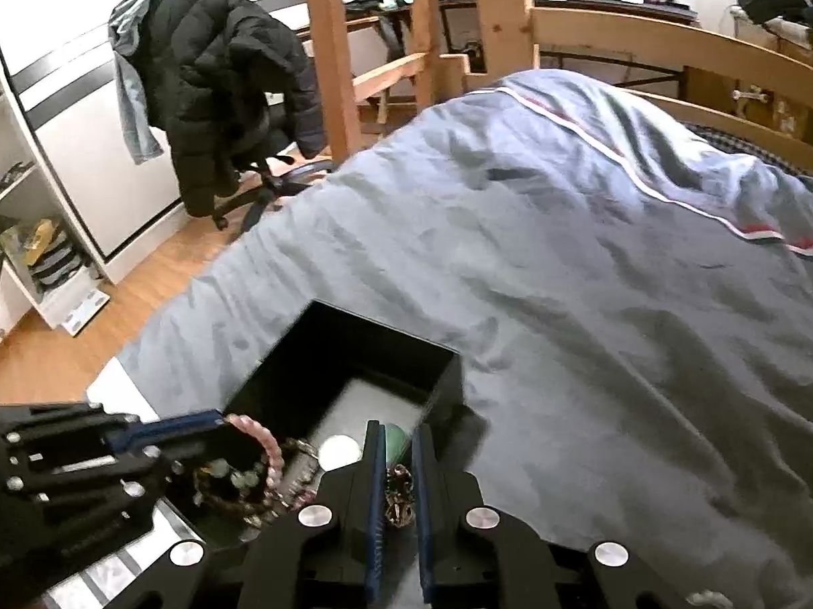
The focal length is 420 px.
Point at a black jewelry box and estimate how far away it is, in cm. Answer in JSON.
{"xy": [339, 368], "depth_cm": 32.4}
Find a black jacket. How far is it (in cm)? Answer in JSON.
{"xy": [208, 53], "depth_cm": 90.9}
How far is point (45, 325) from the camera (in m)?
1.589
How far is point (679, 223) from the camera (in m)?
0.346
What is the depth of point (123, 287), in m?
1.612
